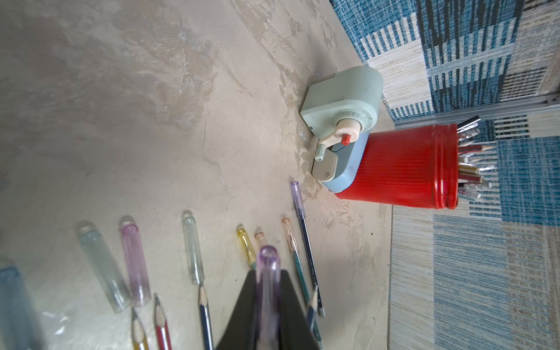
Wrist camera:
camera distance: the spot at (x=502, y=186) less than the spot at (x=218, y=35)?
Nope
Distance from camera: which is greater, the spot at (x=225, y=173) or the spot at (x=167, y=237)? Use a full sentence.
Given the spot at (x=225, y=173) and the spot at (x=167, y=237), the farther one from the lens is the spot at (x=225, y=173).
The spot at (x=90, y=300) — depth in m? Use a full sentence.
The spot at (x=90, y=300) appears at a camera distance of 0.110 meters.
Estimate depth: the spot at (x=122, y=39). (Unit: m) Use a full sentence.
The camera sees the spot at (x=122, y=39) at a depth of 0.125 meters.
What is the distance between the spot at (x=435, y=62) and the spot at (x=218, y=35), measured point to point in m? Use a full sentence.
A straight line from the spot at (x=435, y=62) to the spot at (x=218, y=35) would be 0.544 meters long.
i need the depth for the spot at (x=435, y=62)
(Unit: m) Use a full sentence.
The estimated depth of the spot at (x=435, y=62) from the camera is 0.468 meters.
